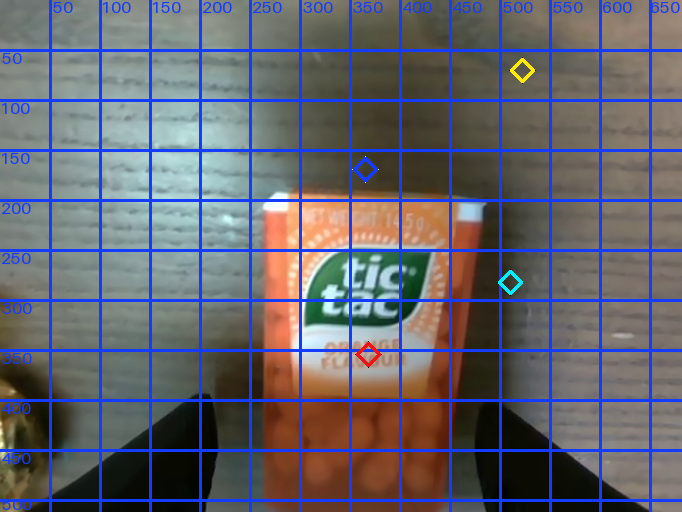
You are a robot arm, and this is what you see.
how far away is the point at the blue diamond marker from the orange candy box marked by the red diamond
0.036 metres.
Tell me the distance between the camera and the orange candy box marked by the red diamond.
0.080 metres.
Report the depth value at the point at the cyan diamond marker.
0.098 metres.
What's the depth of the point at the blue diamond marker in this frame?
0.092 metres.
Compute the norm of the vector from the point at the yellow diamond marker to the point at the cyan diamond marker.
0.042 metres.
